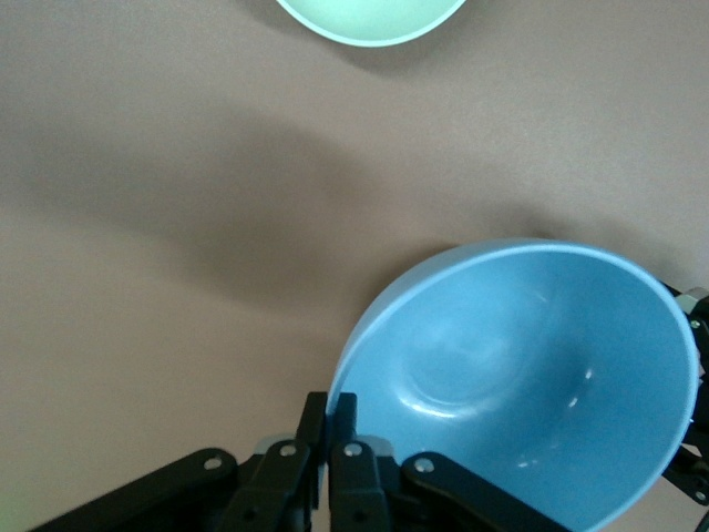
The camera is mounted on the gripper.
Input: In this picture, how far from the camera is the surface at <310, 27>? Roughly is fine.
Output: 23 cm.
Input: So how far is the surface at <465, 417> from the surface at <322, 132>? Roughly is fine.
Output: 20 cm.
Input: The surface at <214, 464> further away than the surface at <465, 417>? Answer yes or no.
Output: No.
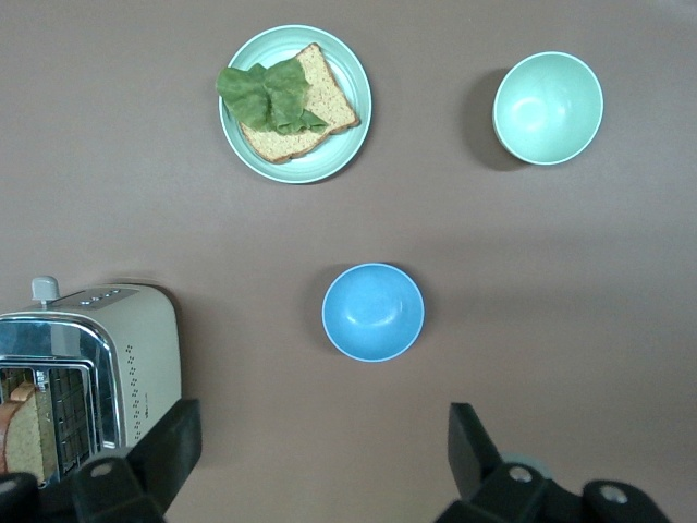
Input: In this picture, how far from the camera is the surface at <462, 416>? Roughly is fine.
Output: 14 cm.
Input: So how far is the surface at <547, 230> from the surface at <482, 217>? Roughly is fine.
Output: 9 cm.
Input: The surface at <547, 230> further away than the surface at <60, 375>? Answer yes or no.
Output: Yes.
